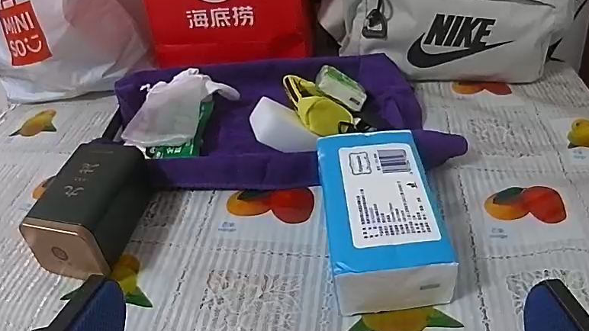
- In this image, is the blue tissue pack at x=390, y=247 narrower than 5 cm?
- no
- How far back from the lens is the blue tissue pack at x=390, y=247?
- 32.2 cm
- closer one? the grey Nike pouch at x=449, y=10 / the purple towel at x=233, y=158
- the purple towel
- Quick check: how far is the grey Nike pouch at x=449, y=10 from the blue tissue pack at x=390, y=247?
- 36.6 cm
